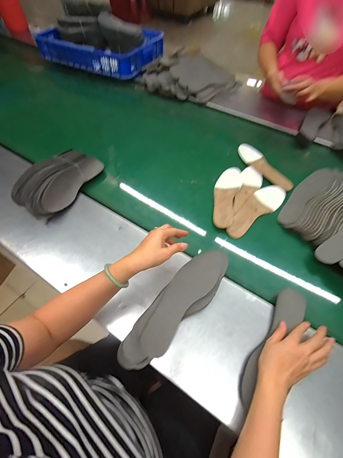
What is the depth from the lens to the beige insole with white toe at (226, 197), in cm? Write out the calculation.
Opposite edges: (233, 167), (218, 228)
Physical span parallel to the image plane ≈ 20.4 cm
Apparent span = √((233 - 218)² + (228 - 167)²) = 63 px
Focal length ≈ 220 px
Depth = focal length × physical span / apparent span = 220 × 20.4 / 63 = 71.2 cm
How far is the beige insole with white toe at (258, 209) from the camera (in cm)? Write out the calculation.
Opposite edges: (226, 231), (282, 188)
Physical span parallel to the image plane ≈ 21.8 cm
Apparent span = √((282 - 226)² + (231 - 188)²) = 71 px
Depth = focal length × physical span / apparent span = 220 × 21.8 / 71 = 67.5 cm
